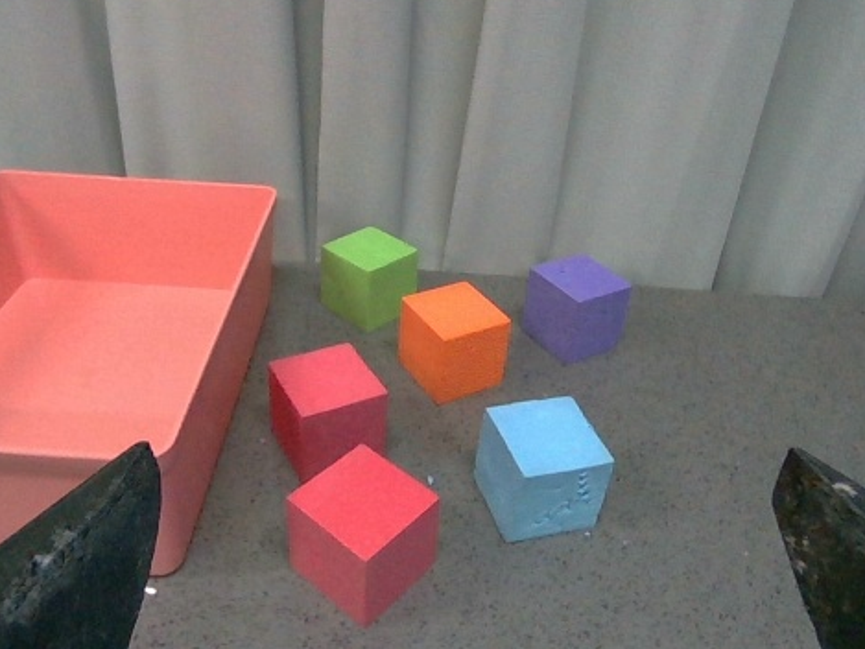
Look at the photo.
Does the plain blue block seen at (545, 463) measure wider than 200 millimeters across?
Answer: No
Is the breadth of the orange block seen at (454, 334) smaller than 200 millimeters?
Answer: Yes
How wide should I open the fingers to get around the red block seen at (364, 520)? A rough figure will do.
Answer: Approx. 84 millimeters
